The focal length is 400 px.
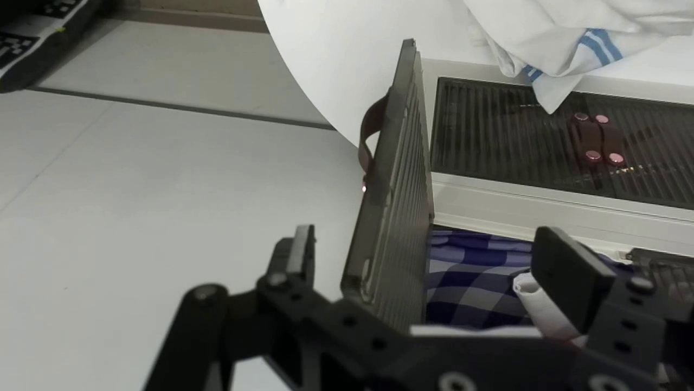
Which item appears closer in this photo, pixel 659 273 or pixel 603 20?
pixel 659 273

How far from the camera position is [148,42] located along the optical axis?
135.8cm

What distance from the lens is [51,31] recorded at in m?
1.371

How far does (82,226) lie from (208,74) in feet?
1.912

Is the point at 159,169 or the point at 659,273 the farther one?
the point at 159,169

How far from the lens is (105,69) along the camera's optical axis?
1246 mm

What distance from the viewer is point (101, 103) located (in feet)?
3.708

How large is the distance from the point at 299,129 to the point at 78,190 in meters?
0.525

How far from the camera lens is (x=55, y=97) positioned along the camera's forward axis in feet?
3.829

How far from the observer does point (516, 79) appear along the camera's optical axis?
58.3 centimetres

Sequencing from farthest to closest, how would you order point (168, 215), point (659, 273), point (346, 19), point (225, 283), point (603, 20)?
point (168, 215), point (225, 283), point (346, 19), point (603, 20), point (659, 273)

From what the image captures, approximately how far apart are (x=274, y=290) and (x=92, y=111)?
4.085ft

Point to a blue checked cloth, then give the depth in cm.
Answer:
[471, 283], 49.3 cm

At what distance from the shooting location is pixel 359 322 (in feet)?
0.301

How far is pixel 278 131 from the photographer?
3.320 ft

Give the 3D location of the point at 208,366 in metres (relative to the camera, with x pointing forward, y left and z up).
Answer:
(0.084, 0.029, -0.036)

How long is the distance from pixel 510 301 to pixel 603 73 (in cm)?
36.3

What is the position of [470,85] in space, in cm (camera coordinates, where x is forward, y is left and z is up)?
(58.0, -18.0, 16.1)

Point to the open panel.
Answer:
(404, 206)
